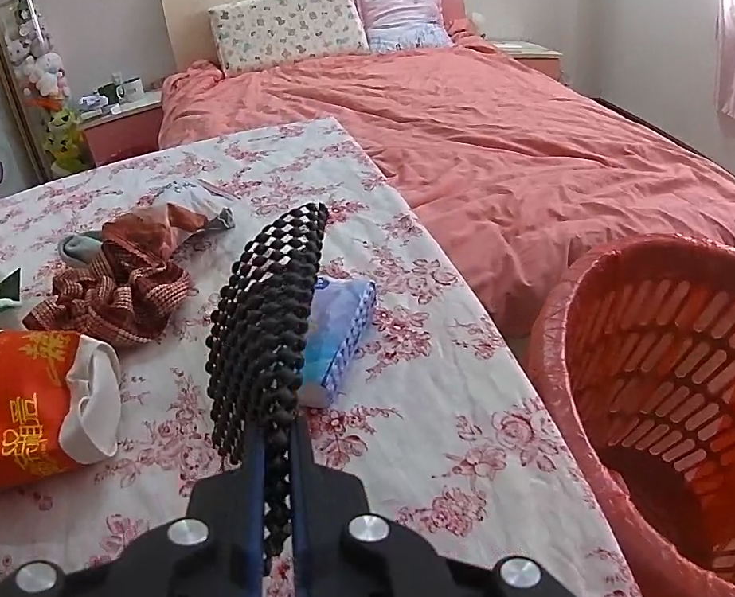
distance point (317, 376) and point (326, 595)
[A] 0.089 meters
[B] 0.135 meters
[B] 0.135 meters
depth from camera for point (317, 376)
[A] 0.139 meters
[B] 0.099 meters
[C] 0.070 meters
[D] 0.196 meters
[D] 0.196 meters
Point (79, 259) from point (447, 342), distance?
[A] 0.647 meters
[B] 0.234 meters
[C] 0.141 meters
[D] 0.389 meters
[B] 0.234 meters
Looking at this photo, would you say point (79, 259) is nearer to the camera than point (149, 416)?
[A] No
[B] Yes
[A] No
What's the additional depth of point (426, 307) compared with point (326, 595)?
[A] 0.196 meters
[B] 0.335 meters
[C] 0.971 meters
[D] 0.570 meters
[A] 0.196 meters
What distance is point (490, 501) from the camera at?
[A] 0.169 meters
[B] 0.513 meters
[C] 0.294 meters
[A] 0.169 meters
